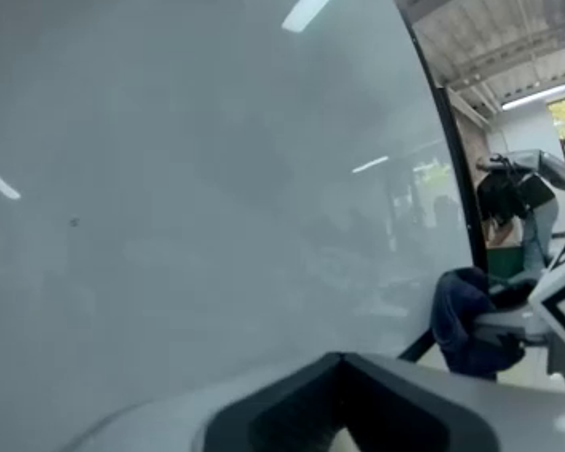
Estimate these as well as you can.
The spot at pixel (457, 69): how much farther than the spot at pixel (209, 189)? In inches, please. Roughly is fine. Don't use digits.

eighty-five inches

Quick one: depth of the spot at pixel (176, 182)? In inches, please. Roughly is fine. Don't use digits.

six inches

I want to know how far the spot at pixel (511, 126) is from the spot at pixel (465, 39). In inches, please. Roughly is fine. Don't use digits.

ninety-four inches

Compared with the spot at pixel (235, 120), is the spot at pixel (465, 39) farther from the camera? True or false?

true

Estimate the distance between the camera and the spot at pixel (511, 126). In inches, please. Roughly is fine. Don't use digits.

one hundred sixteen inches

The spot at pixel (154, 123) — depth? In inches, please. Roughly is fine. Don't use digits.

six inches

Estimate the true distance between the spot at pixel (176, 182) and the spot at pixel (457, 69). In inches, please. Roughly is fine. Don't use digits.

one hundred forty-eight inches

